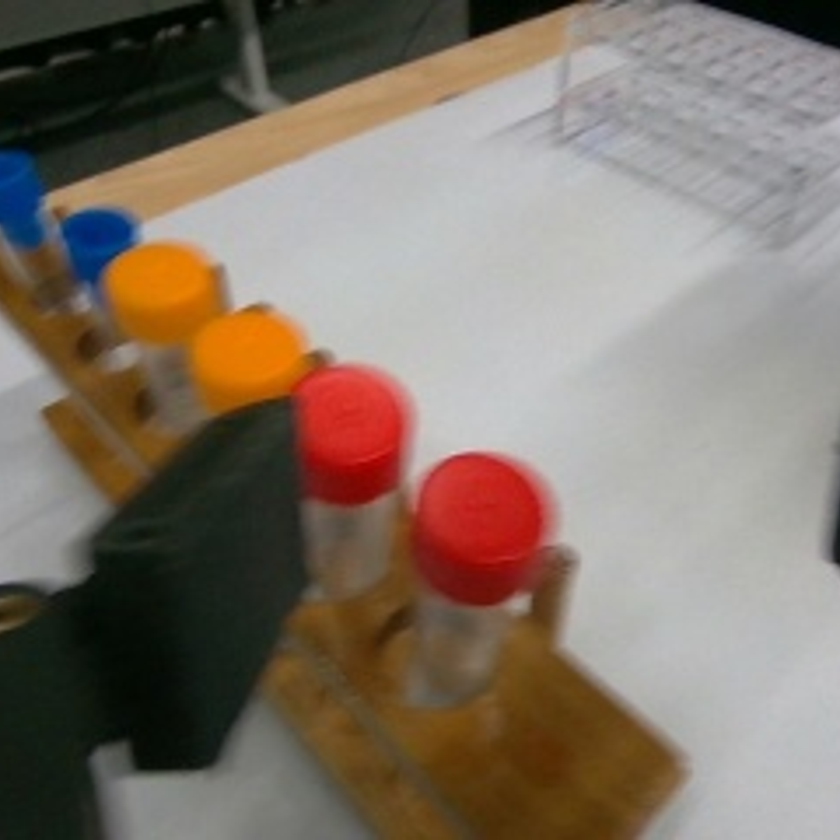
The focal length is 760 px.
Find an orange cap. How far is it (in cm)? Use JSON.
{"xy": [162, 288], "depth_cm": 14.9}
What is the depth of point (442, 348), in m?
0.330
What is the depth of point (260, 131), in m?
0.498
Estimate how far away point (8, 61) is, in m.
1.827
